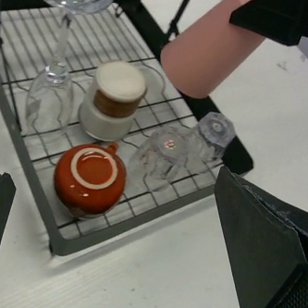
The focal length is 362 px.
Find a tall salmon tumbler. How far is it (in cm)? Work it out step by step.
Position in the image: (209, 55)
Edges: (201, 17), (239, 64)
Span in pixels = sqrt((239 - 201)**2 + (64 - 17)**2) = 60 px
Physical span ~ 7.0 cm
Distance = focal length * physical span / span in pixels = 362 * 7.0 / 60 = 42.2 cm
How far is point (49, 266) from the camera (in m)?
0.402
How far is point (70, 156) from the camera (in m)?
0.396
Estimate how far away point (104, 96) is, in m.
0.427
